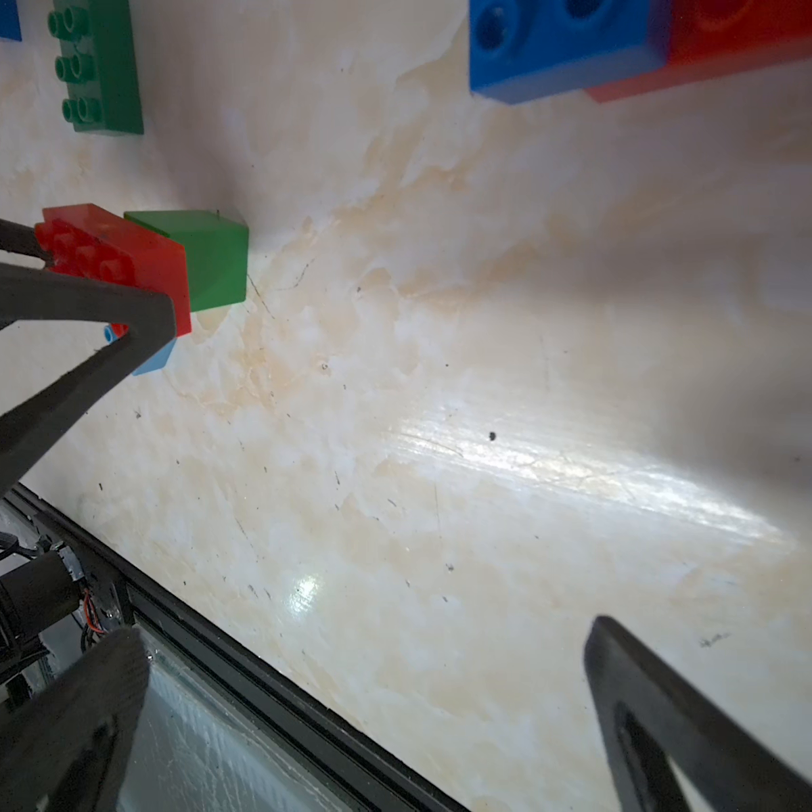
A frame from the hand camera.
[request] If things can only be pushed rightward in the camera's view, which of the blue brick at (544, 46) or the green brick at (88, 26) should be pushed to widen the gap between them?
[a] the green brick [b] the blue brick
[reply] [b] the blue brick
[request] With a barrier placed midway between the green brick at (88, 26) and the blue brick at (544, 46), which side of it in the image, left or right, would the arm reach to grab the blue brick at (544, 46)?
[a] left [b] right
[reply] [b] right
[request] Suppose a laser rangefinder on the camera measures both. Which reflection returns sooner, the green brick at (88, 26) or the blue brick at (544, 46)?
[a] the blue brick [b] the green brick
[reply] [a] the blue brick
